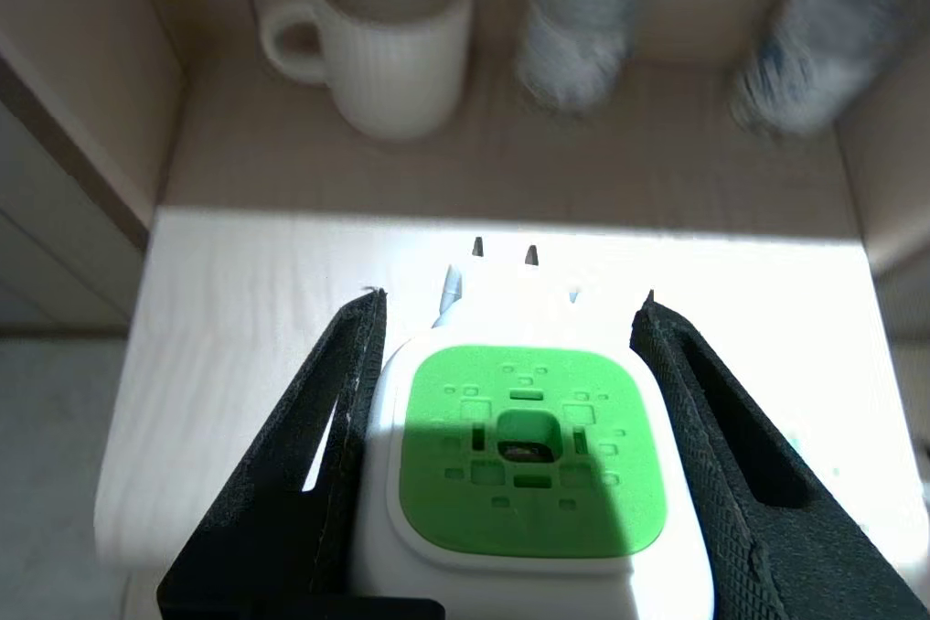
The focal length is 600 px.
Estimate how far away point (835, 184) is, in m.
0.418
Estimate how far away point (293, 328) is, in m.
0.352
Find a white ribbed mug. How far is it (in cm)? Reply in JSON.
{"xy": [388, 62], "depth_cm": 34.5}
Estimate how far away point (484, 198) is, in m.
0.395
